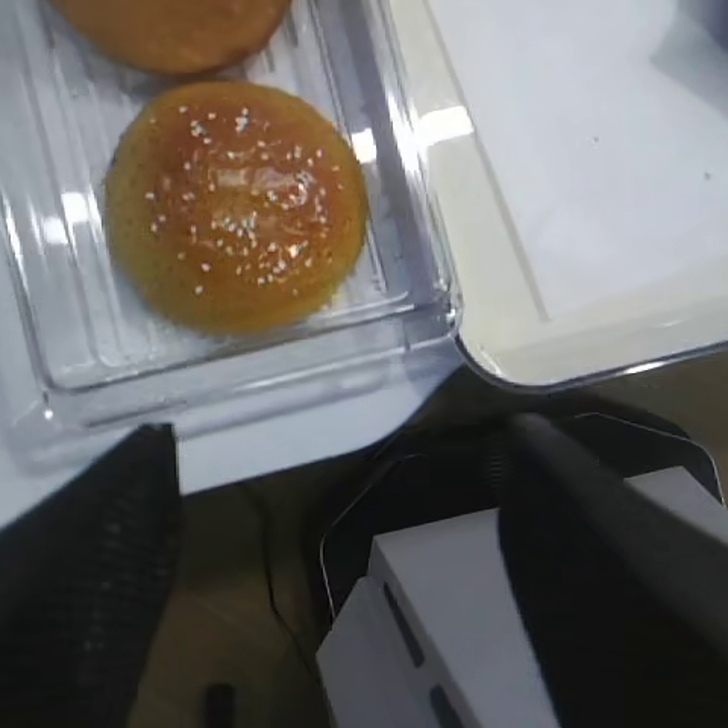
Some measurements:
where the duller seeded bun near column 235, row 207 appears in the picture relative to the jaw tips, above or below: Above.
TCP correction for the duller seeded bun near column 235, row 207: 1 inch to the left, 1 inch up.
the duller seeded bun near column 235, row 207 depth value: 9 inches.
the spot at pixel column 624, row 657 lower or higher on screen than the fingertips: Lower.
